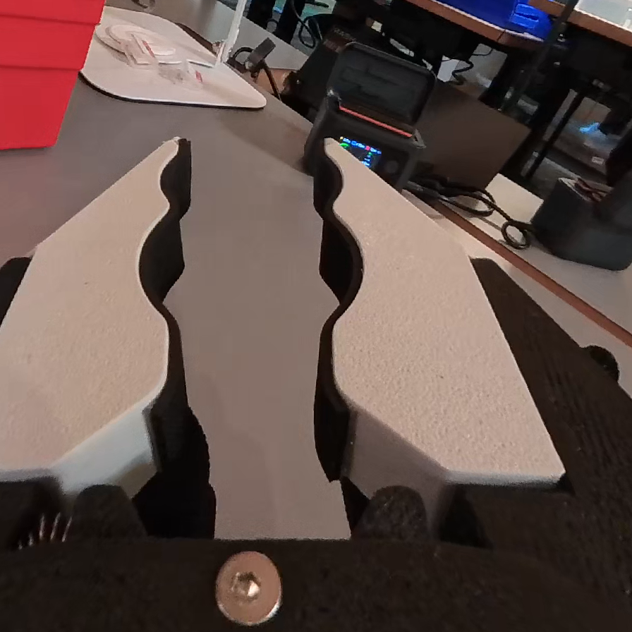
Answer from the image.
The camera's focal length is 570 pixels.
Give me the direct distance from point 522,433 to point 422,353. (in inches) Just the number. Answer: 0.6
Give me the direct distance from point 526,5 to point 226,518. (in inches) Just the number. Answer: 73.9
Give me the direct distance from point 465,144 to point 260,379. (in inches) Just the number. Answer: 14.9
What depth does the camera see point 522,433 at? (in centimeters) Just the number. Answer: 7.5
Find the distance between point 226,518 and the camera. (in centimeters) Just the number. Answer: 18.8
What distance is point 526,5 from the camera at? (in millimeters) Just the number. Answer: 1629
